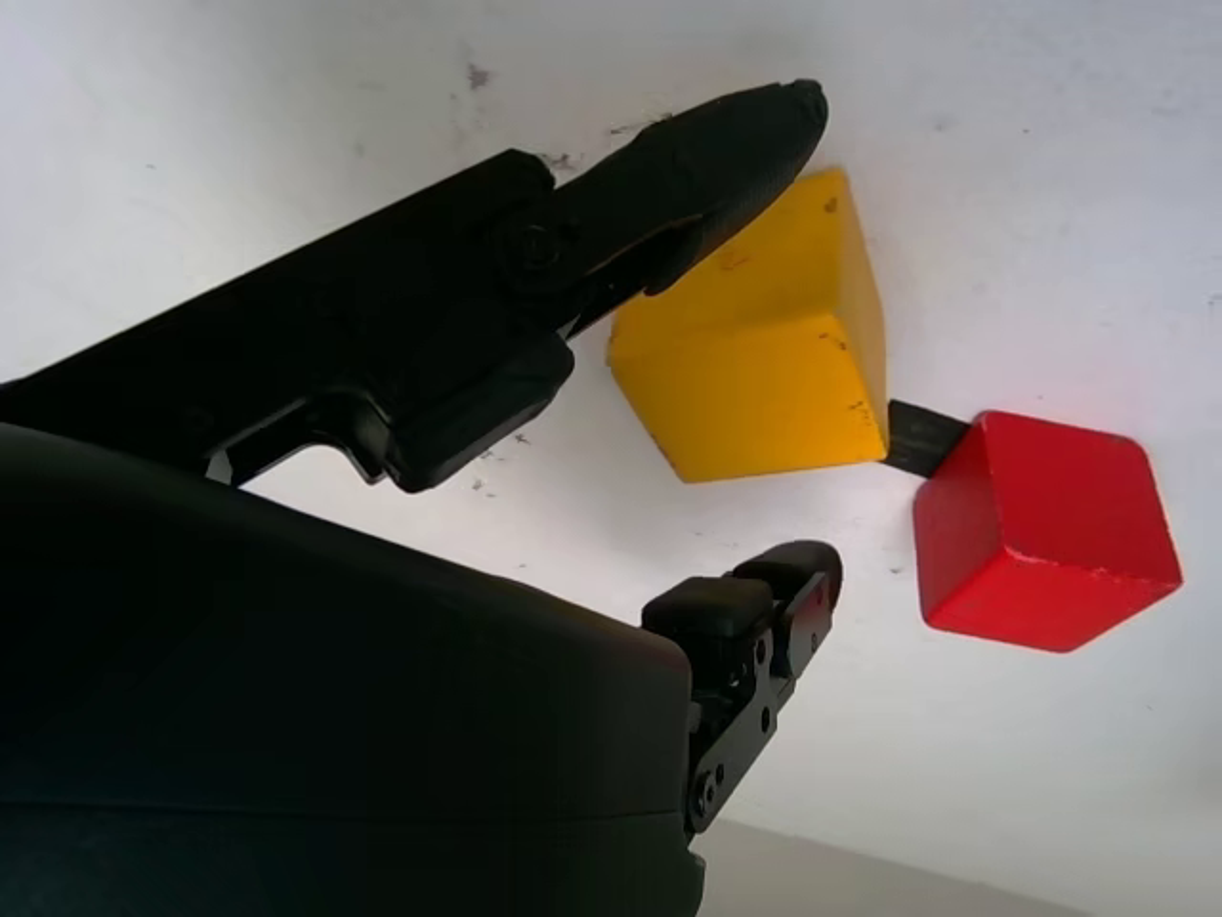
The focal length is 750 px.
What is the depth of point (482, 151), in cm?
17.5
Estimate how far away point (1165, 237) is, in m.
0.162
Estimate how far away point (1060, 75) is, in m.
0.141
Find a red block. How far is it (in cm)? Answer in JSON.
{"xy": [1045, 545], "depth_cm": 18.7}
